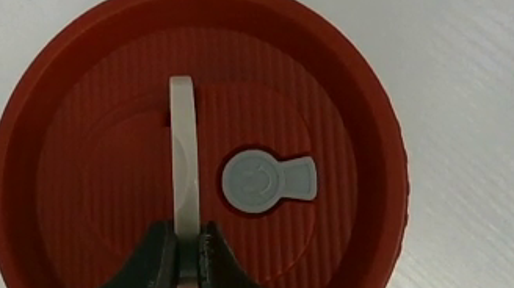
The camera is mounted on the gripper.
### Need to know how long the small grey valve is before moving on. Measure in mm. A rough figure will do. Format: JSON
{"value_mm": 24}

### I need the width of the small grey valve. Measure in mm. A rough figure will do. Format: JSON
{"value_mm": 14}

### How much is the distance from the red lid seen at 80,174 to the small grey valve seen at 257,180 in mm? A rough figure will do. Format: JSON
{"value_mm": 51}

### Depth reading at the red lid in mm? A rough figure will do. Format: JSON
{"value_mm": 175}

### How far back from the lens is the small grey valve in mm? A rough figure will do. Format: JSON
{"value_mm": 160}

